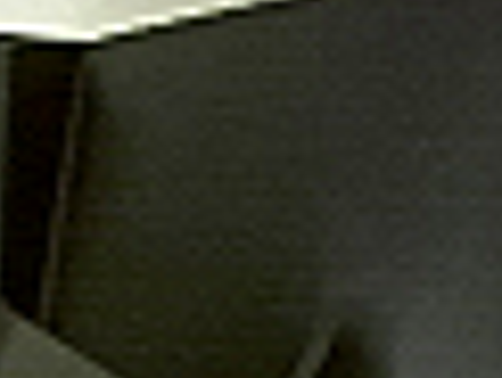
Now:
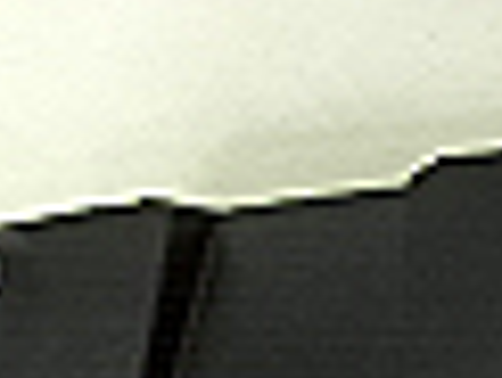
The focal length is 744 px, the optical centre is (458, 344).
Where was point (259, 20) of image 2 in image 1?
out of view
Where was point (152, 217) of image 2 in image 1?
out of view
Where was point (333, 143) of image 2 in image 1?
out of view
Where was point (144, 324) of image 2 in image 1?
out of view
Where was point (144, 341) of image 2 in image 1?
out of view
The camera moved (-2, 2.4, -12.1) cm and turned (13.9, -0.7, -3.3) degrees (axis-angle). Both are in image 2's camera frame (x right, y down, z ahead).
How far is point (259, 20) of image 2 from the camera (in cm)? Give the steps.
In image 1: out of view, so can't triangulate
Estimated depth ≈ 93.8 cm
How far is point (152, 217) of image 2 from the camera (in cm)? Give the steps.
In image 1: out of view, so can't triangulate
Estimated depth ≈ 56.6 cm
